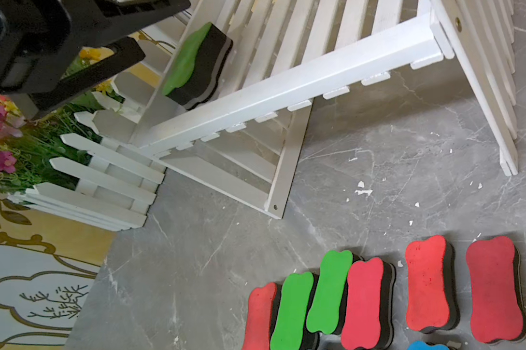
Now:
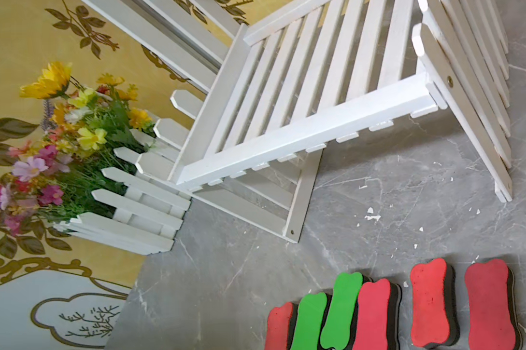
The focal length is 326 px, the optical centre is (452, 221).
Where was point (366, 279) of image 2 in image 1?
[356, 258]
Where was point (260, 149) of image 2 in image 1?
[234, 106]
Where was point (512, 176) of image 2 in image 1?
[518, 147]
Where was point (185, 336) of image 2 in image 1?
[159, 318]
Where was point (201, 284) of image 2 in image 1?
[176, 262]
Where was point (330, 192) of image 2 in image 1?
[317, 164]
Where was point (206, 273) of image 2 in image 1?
[182, 250]
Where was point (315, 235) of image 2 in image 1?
[301, 211]
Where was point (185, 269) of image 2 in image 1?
[159, 247]
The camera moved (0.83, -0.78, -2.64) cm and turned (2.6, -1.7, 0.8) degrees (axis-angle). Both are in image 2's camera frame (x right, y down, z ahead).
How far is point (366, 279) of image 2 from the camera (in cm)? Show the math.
Same point in image 1: (356, 258)
Lens distortion: small
Without the rotation = (356, 258) rotated by (-2.6, 1.7, -0.8) degrees = (366, 274)
Parallax in y = 274 - 279 = -5 px, too small to triangulate
Depth ≈ 32.7 cm
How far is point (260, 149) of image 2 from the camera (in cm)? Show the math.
Same point in image 1: (234, 106)
Lens distortion: small, but non-square pixels can throw off triangulation
Depth ≈ 24.9 cm
